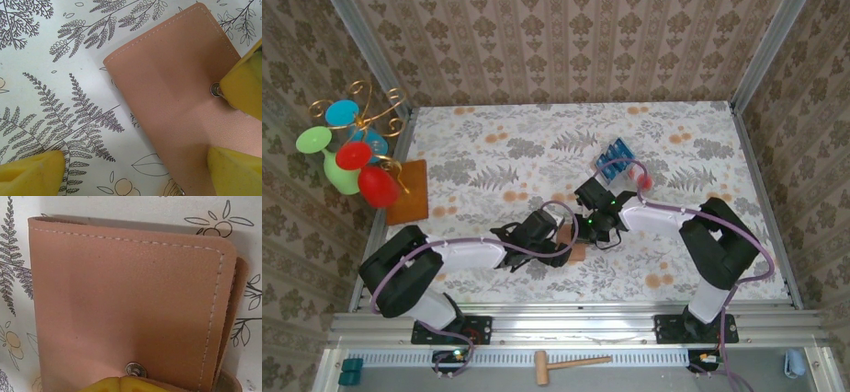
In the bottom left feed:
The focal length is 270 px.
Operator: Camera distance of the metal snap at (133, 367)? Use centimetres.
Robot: 9.9 centimetres
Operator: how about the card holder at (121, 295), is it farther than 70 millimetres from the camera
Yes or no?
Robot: yes
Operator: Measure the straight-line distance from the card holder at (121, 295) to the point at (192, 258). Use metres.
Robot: 0.027 metres
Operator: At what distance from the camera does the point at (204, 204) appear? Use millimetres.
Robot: 83 millimetres
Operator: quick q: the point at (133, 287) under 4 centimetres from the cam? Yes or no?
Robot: no
